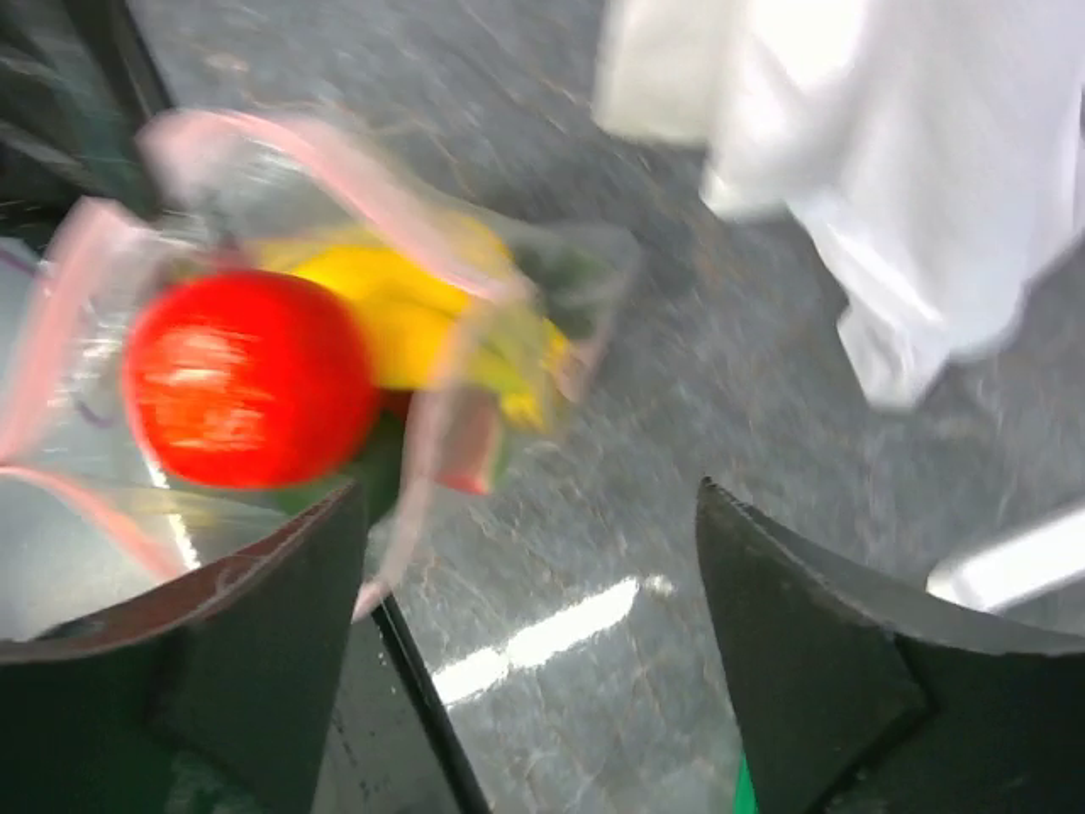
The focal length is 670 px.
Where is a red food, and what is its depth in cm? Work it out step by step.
Pixel: (250, 394)
Opposite edges: (128, 409), (367, 351)
Apparent size = sqrt((367 - 128)**2 + (409 - 351)**2) = 246 px
True size ~ 7.5 cm
Distance from the camera = focal length * true size / apparent size = 670 * 7.5 / 246 = 20.4 cm
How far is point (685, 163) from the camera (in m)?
0.44
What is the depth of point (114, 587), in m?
0.52
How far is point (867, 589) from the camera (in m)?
0.09
